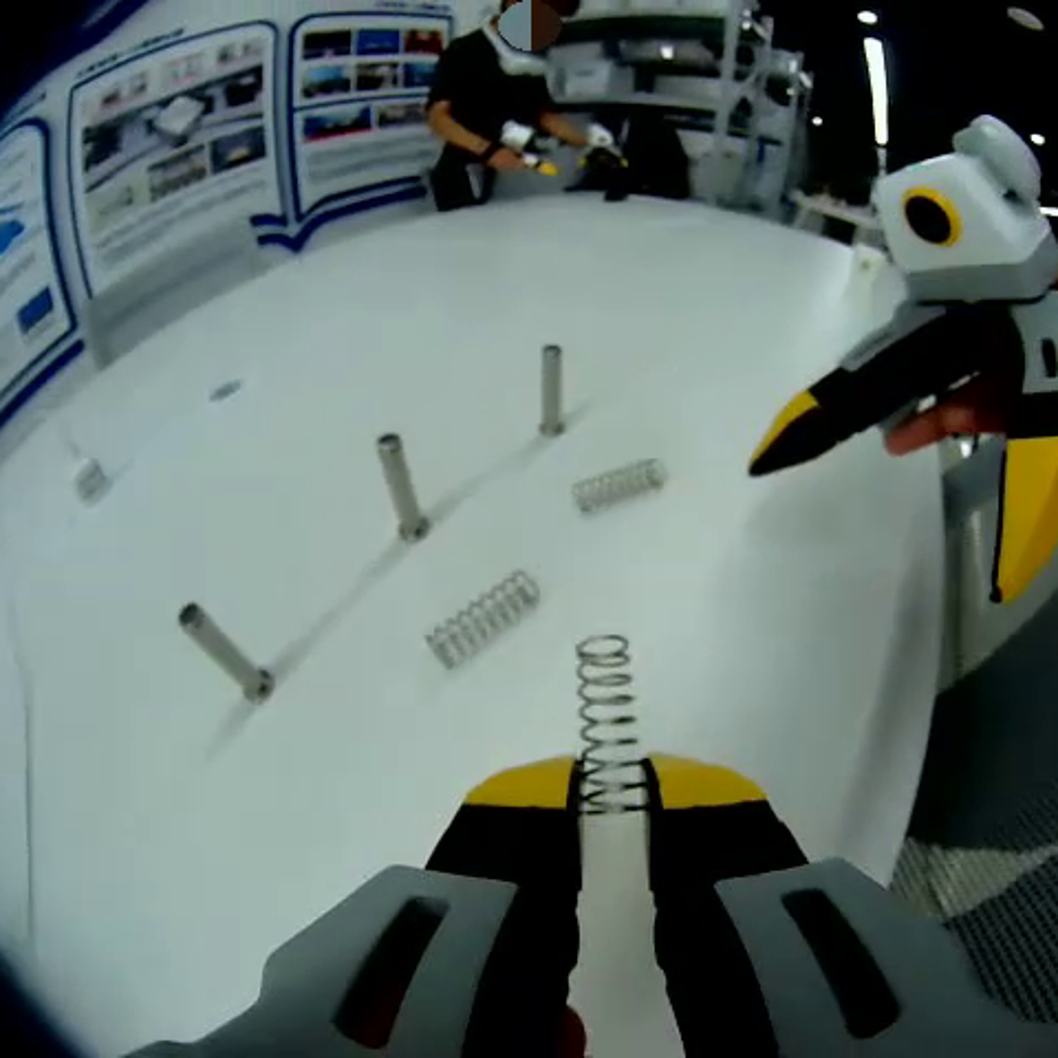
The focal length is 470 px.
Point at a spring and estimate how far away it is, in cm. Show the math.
Location: (497, 611)
Endpoints: (437, 654), (534, 584)
Span in pixels = √((534 - 437)² + (654 - 584)²) = 120 px
Actual span ≈ 5.3 cm
Distance = focal length × actual span / span in pixels = 470 × 5.3 / 120 = 20.8 cm
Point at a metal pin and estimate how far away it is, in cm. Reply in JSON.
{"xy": [413, 523], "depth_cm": 22.3}
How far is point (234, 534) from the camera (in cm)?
22.1
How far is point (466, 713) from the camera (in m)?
0.171
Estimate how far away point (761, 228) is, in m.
1.108
